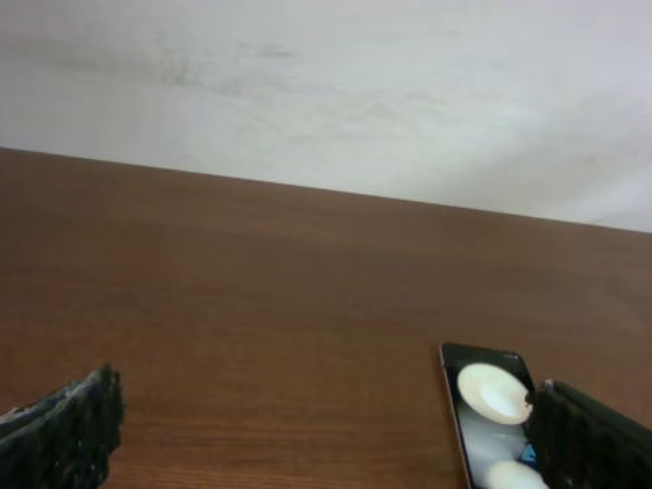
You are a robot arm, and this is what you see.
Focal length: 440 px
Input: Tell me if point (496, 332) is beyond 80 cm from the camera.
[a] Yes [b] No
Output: b
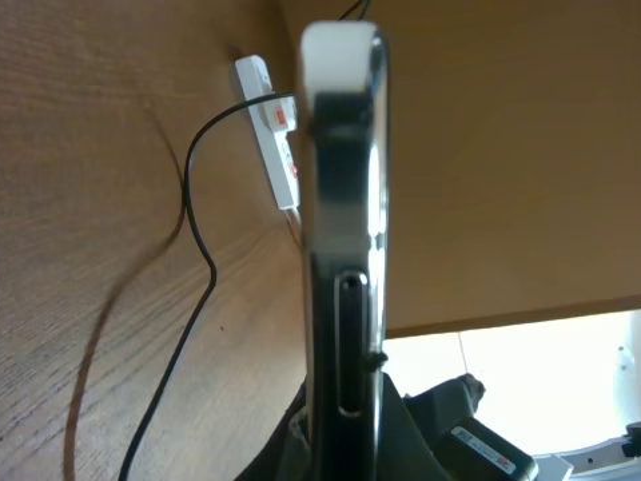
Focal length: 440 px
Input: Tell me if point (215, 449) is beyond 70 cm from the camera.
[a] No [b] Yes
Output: a
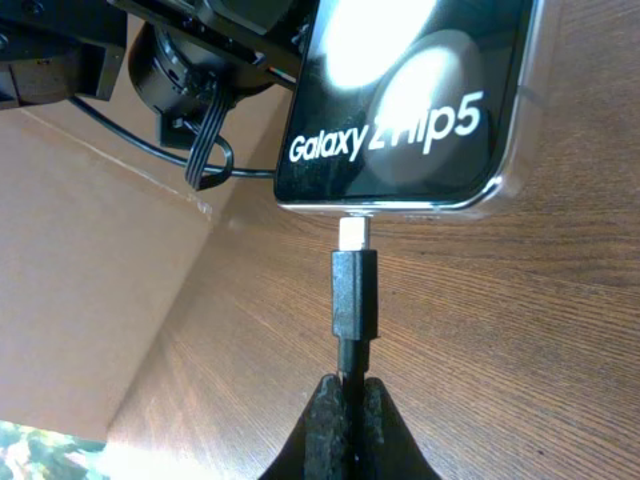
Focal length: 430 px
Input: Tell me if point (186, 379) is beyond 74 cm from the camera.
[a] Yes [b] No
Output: b
